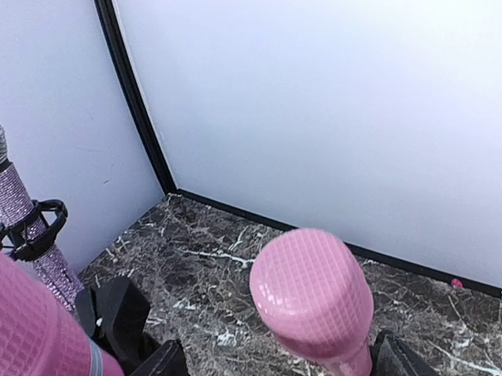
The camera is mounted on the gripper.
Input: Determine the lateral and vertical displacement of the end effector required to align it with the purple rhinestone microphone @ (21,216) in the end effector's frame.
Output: left: 250 millimeters; down: 24 millimeters
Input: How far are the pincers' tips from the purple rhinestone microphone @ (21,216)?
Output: 284 millimeters
